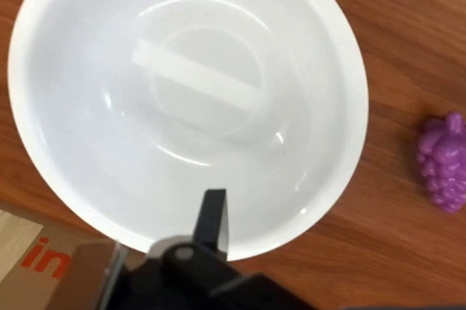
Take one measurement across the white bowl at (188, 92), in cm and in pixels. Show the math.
True size ~ 22.0 cm
Edges: (9, 89), (366, 89)
Apparent size = 366 - 9 = 357 px
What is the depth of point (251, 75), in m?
0.332
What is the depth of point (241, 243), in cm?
31.2
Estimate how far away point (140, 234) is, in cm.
31.8
